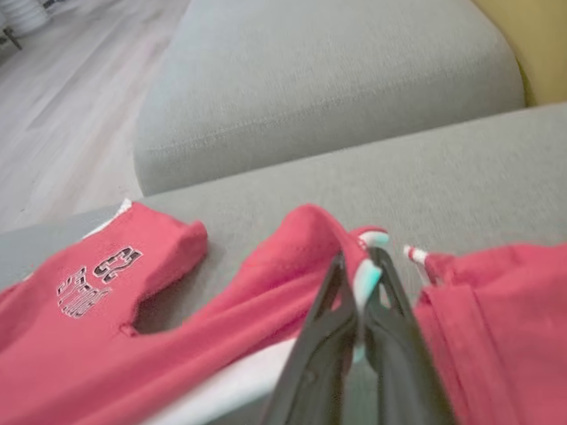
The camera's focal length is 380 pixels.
Between the spot at (445,218) and the spot at (112,267), the one more in the foreground is the spot at (445,218).
The estimated depth of the spot at (74,39) from the camera is 249.1 centimetres.
Measured point to point, the spot at (81,5) and the spot at (74,39) are 81.9 centimetres apart.
From the lens, the spot at (258,323) is about 14.2 centimetres away.
The camera is separated from the spot at (81,5) by 309.9 centimetres.
